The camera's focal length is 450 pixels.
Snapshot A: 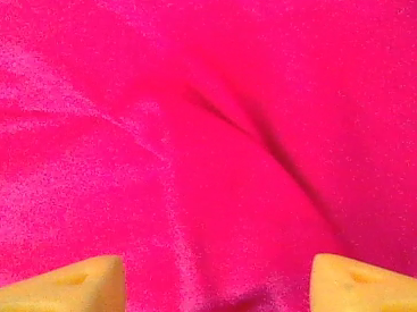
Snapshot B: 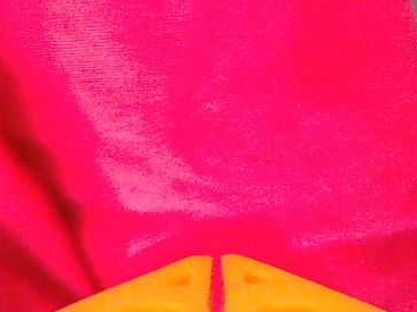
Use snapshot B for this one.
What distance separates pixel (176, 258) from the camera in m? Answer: about 0.131 m
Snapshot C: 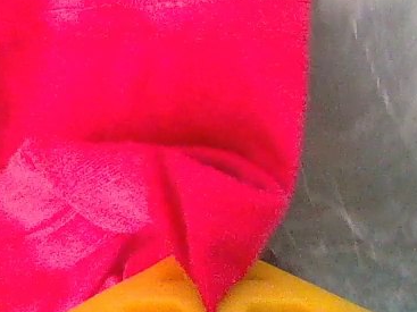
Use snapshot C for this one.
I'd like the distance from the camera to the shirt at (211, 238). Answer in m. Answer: about 0.082 m
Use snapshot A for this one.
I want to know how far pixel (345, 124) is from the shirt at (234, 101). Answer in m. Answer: about 0.044 m
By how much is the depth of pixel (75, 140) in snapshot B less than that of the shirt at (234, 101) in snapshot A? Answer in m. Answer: 0.045 m
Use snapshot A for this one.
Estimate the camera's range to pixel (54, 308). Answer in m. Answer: about 0.073 m
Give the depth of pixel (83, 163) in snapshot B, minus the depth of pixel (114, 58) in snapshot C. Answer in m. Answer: 0.027 m
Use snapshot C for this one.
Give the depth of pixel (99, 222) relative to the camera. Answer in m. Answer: about 0.108 m
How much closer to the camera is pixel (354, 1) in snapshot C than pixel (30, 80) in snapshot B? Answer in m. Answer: 0.034 m
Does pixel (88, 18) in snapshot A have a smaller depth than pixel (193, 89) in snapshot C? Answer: no
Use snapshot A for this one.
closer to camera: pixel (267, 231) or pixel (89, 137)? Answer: pixel (267, 231)
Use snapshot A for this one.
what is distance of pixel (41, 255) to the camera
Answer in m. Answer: about 0.239 m
